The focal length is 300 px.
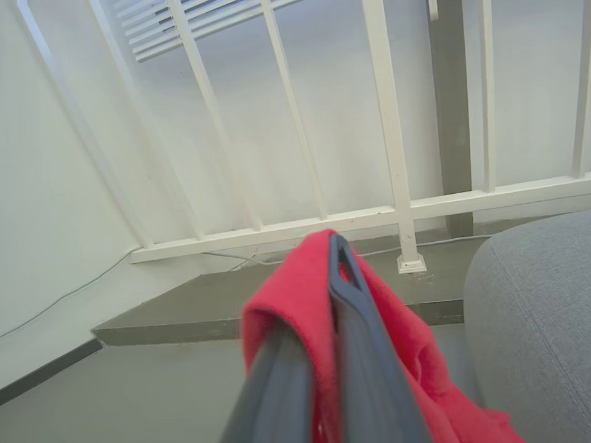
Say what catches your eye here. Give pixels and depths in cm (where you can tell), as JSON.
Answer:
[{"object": "red garment", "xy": [291, 296]}, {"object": "seat", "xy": [586, 307], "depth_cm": 26.0}]

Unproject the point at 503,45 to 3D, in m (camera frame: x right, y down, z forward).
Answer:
(0.520, -0.441, 0.705)

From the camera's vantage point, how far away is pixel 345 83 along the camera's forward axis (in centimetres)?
84.5

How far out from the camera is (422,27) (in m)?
0.743

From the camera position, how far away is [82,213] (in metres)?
0.881

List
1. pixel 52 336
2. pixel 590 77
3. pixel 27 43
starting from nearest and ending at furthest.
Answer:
pixel 590 77 < pixel 27 43 < pixel 52 336

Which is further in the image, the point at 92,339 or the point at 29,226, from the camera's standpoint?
the point at 92,339

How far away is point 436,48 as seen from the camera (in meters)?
0.706

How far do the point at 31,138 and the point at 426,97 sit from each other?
3.413 ft

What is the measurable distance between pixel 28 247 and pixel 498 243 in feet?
3.564

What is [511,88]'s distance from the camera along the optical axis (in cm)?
74.3

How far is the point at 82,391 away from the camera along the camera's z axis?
0.856m

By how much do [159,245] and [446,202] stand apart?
32.57 inches

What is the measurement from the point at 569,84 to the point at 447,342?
72.1cm

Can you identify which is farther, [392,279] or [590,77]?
[392,279]

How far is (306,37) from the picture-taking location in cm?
81.4

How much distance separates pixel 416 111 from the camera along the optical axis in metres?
0.836

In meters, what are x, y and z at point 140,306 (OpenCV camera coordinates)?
(-0.515, 0.285, 1.030)
